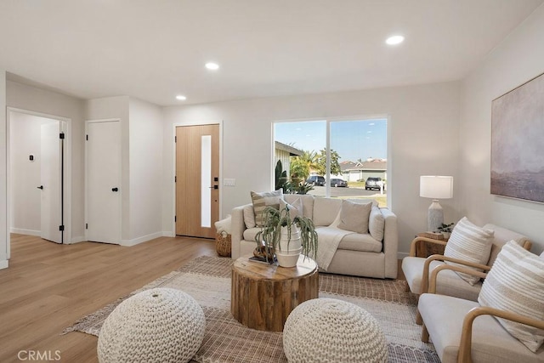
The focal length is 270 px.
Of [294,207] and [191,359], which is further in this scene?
[294,207]

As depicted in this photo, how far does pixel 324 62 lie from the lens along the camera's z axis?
3.04 m

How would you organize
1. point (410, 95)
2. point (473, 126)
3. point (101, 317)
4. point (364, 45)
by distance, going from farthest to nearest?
point (410, 95) → point (473, 126) → point (364, 45) → point (101, 317)

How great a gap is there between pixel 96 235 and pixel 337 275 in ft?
13.6

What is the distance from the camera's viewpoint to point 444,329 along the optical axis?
141cm

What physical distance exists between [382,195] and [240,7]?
3192 mm

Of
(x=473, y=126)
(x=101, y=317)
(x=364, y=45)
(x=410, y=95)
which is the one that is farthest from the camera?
(x=410, y=95)

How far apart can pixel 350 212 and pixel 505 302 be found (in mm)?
2080

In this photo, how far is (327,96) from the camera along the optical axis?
13.8 feet

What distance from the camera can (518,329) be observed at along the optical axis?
4.26 ft

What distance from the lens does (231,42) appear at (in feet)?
8.50

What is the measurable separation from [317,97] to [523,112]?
2.59m

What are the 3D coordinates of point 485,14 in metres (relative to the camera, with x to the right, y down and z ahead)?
(1.70, -1.33, 2.11)

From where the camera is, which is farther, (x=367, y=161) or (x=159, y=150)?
(x=159, y=150)

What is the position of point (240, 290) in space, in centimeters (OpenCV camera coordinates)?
(-25, 85, 208)

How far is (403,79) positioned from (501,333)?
3.15m

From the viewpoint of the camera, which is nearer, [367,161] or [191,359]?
[191,359]

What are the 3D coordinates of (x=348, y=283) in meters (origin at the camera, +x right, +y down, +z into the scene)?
(0.86, 1.14, 2.96)

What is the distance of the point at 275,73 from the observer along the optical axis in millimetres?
3387

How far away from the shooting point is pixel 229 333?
77.8 inches

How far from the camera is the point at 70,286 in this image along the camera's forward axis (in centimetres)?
281

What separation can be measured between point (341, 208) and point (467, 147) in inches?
69.3

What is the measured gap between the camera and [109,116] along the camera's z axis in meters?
4.52
